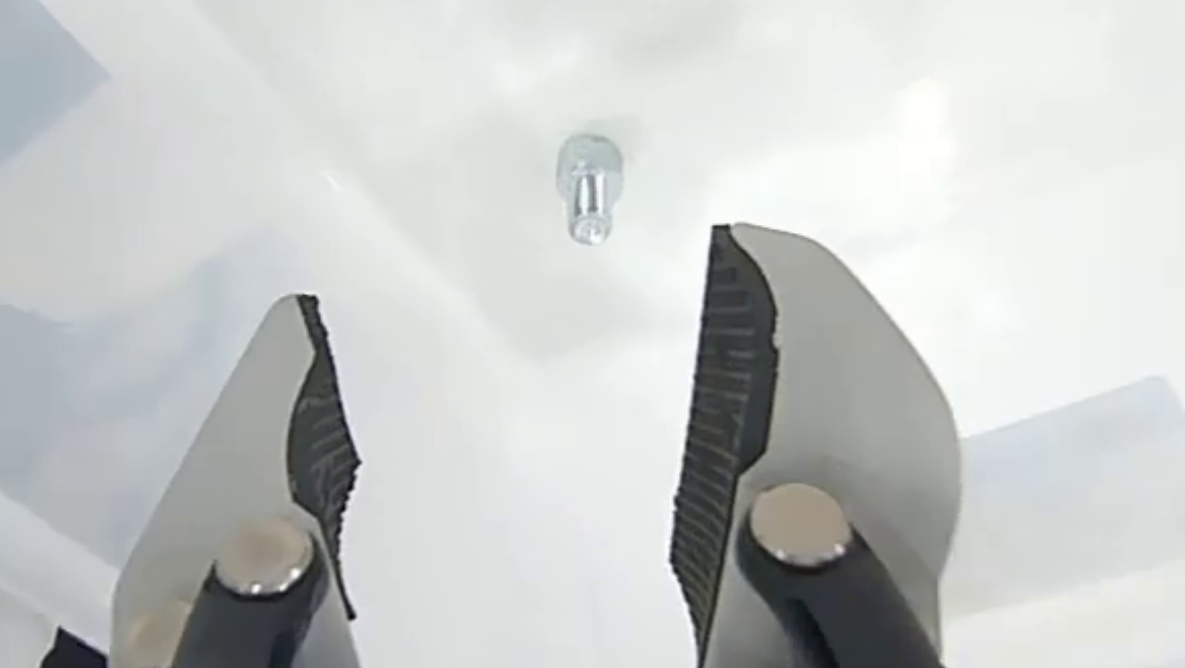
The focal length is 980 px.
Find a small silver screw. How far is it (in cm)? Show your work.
Pixel: (587, 171)
Opposite edges: (589, 135), (589, 244)
Apparent span = 244 − 135 = 109 px
Real span ≈ 2.0 cm
Distance = focal length × real span ÷ apparent span = 980 × 2.0 ÷ 109 = 18.0 cm
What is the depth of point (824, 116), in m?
0.177
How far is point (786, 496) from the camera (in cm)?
9.0
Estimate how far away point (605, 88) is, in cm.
17.3
